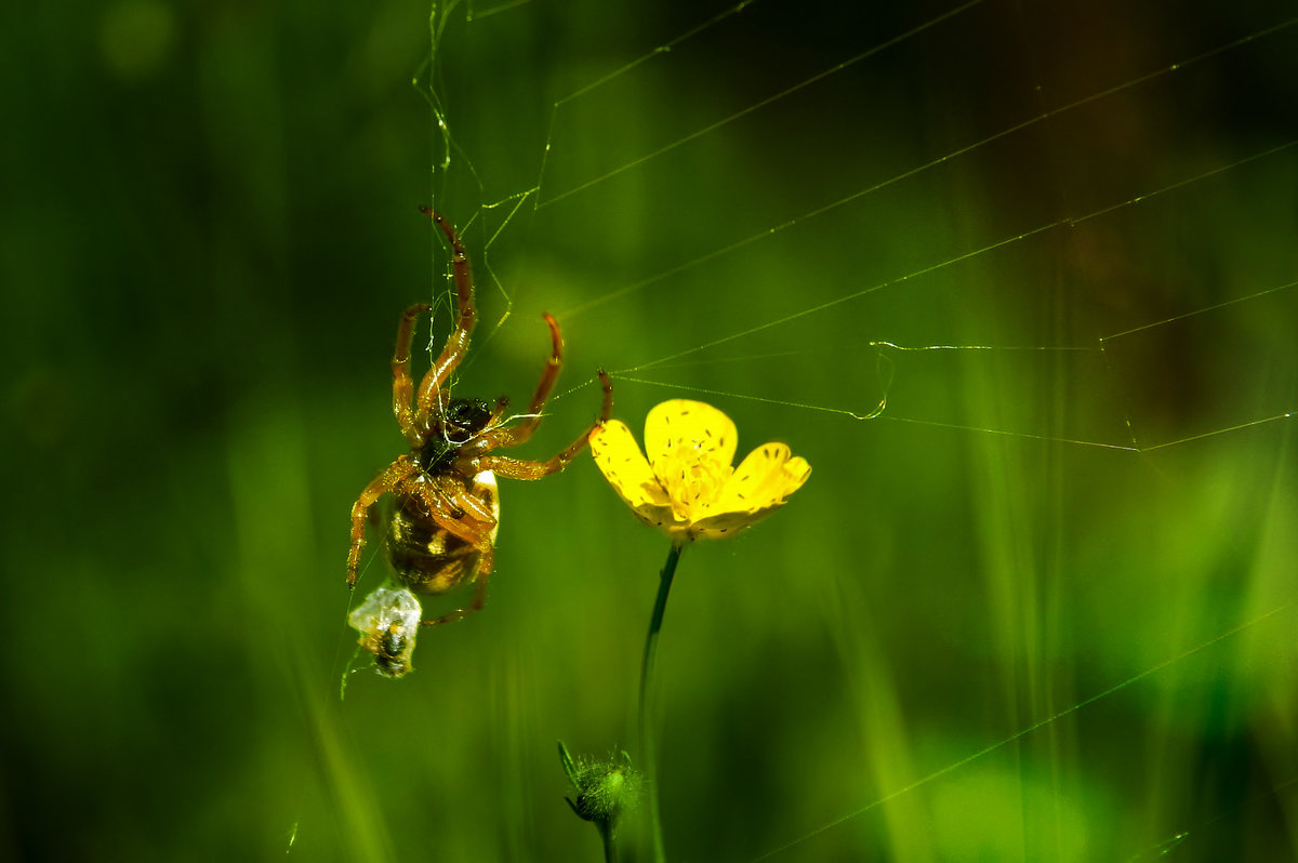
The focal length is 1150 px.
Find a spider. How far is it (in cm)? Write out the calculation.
Location: (452, 460)
Edge pixels: (405, 666), (448, 222)
Span in the image = sqrt((448 - 405)**2 + (666 - 222)**2) = 446 px
Physical span ~ 4.3 cm
Depth = focal length * physical span / span in the image = 1150 * 4.3 / 446 = 11.1 cm
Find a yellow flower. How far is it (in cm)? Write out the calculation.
Location: (694, 472)
Edge pixels: (591, 450), (796, 489)
Span in the image = sqrt((796 - 591)**2 + (489 - 450)**2) = 209 px
Physical span ~ 1.7 cm
Depth = focal length * physical span / span in the image = 1150 * 1.7 / 209 = 9.4 cm
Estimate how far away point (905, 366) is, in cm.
13.2
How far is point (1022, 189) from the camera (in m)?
0.126
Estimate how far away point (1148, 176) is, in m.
0.122
